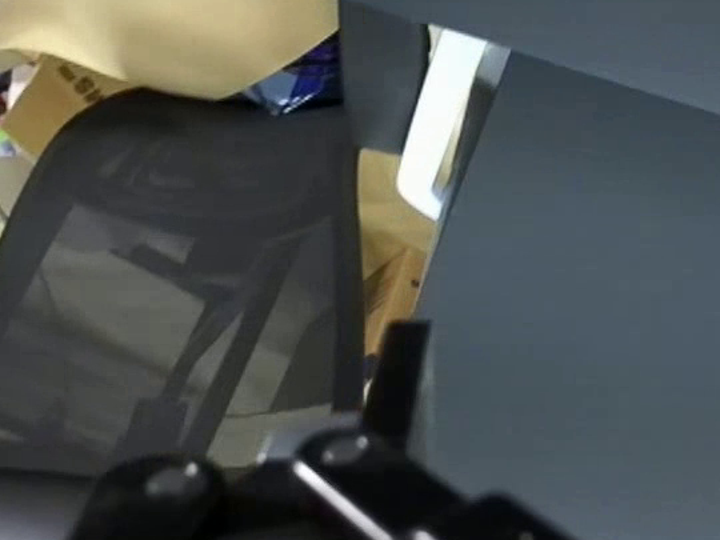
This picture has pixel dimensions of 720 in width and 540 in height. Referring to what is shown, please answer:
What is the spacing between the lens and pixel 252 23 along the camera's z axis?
119.1 centimetres

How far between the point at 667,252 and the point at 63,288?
2.234 feet

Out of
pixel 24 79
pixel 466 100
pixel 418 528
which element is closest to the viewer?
pixel 418 528

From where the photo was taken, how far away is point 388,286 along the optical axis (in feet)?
7.022

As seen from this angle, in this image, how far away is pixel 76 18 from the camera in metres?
1.290

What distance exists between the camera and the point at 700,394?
3.234 ft

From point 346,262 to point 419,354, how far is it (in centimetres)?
94.3

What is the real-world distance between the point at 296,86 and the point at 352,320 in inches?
14.71

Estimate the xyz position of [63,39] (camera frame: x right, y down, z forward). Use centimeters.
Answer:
(-37.5, -29.8, 133.3)

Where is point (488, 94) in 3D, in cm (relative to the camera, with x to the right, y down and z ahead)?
(13.8, -18.8, 103.4)

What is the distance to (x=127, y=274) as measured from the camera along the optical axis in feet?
3.863

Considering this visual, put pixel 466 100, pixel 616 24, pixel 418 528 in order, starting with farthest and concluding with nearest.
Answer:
pixel 466 100 → pixel 616 24 → pixel 418 528

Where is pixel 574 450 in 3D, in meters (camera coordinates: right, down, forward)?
(0.220, 0.186, 0.987)

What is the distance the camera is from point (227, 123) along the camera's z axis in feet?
4.231

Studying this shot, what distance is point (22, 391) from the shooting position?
3.688 feet

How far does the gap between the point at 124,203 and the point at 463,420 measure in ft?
1.653

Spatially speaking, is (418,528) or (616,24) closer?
(418,528)

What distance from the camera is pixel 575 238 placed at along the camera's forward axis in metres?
1.006

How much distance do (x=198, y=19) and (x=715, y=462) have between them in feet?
2.591

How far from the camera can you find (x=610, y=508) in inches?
38.59

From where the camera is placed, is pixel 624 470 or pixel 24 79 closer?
pixel 624 470

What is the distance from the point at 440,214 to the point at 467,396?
0.202 meters

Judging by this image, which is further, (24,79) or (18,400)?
(24,79)
